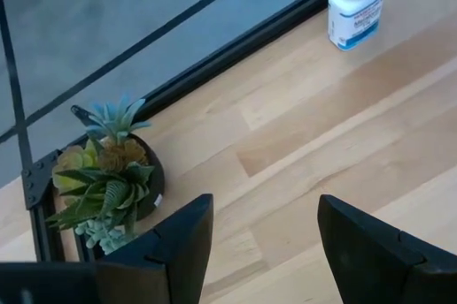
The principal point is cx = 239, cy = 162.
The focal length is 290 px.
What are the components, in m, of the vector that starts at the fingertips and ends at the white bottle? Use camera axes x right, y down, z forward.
0.106, -0.169, 0.179
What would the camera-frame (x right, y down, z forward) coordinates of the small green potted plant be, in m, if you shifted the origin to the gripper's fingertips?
-0.125, -0.009, 0.141
